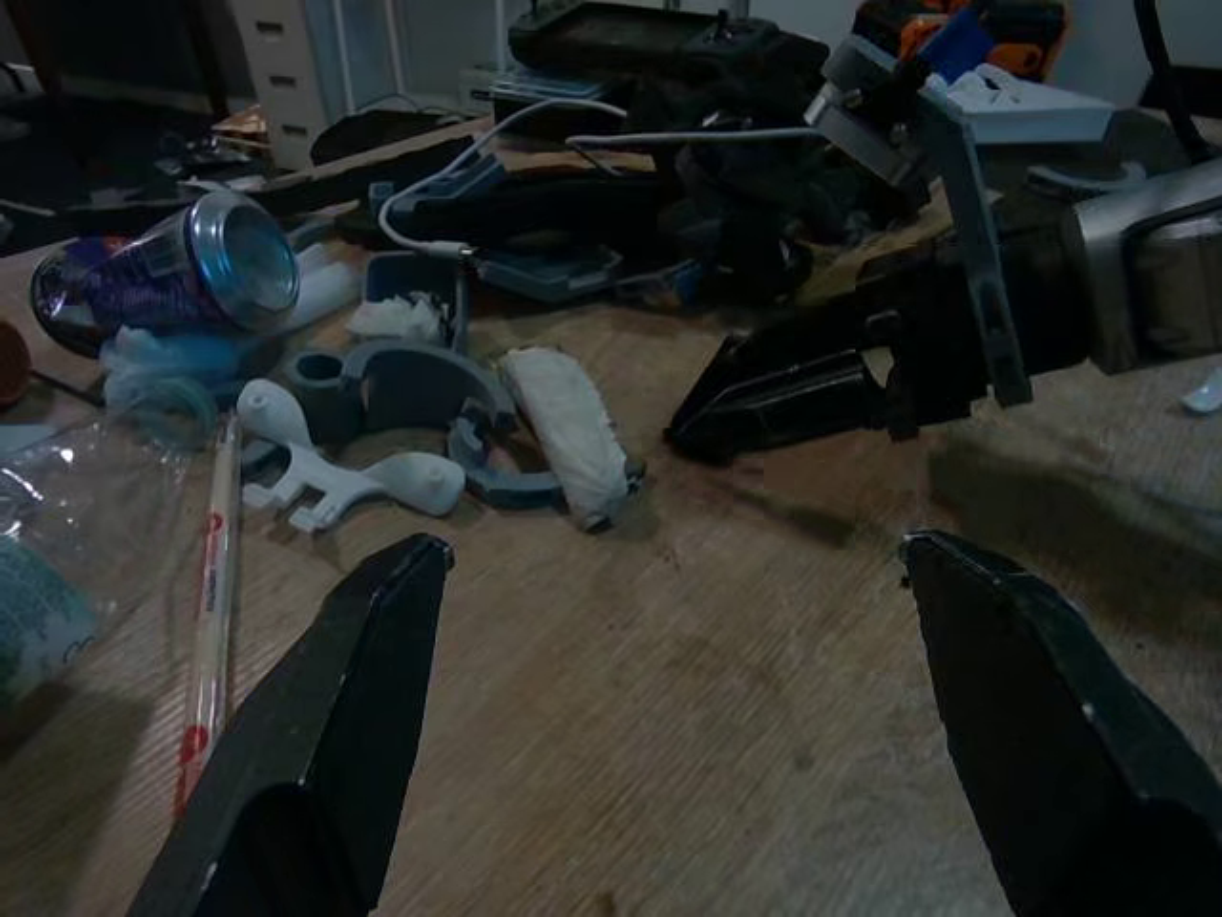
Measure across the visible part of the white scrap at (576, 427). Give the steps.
Actual span ≈ 2.7 cm
Endpoints: (542, 445), (605, 414)
Span in pixels = √((605 - 542)² + (445 - 414)²) = 70 px
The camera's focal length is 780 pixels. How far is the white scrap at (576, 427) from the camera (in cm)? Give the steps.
Distance = focal length · actual span / span in pixels = 780 · 2.7 / 70 = 30.1 cm
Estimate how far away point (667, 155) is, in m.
0.384
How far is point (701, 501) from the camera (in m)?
0.294
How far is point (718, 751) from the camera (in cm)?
21.3
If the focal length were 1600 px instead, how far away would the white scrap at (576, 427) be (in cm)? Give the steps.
Distance = focal length · actual span / span in pixels = 1600 · 2.7 / 70 = 61.7 cm
